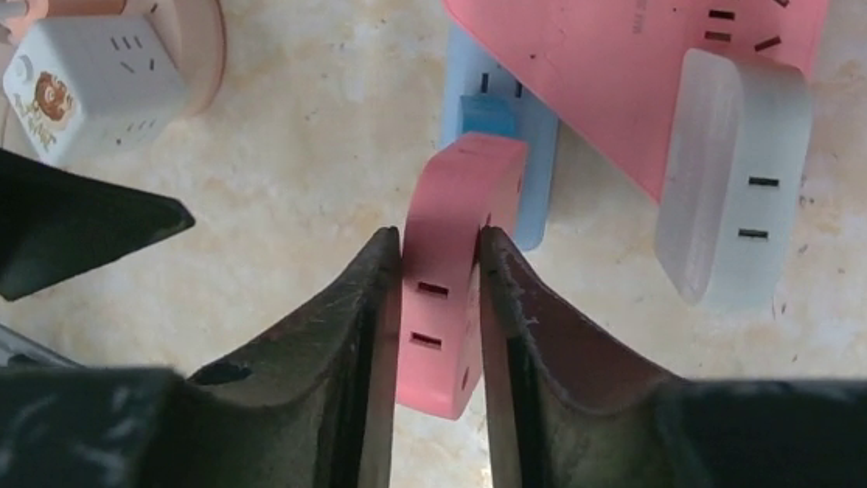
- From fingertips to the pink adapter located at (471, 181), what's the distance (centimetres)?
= 1.5
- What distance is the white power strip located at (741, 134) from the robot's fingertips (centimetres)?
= 7.2
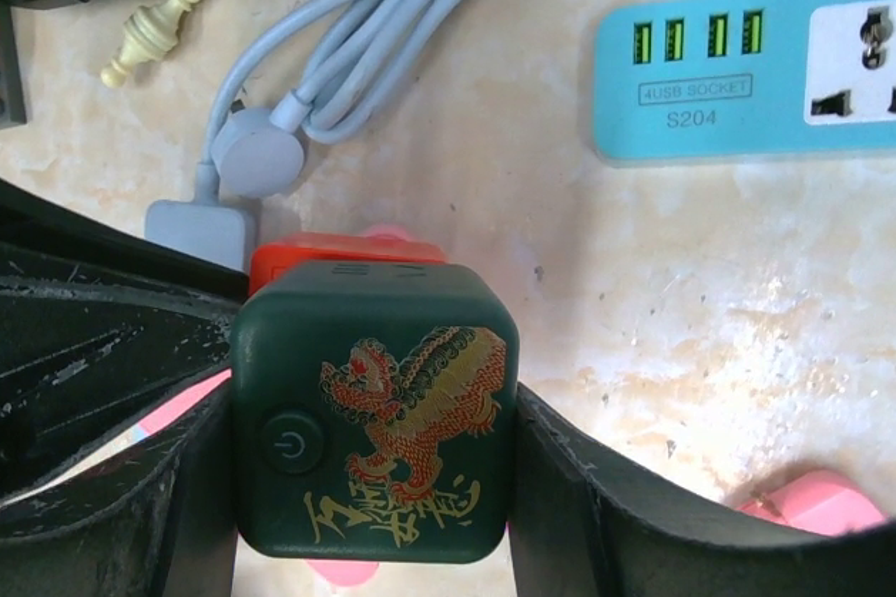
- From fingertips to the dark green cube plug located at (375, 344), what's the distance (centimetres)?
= 3.7
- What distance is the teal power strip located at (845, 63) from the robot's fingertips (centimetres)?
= 16.8
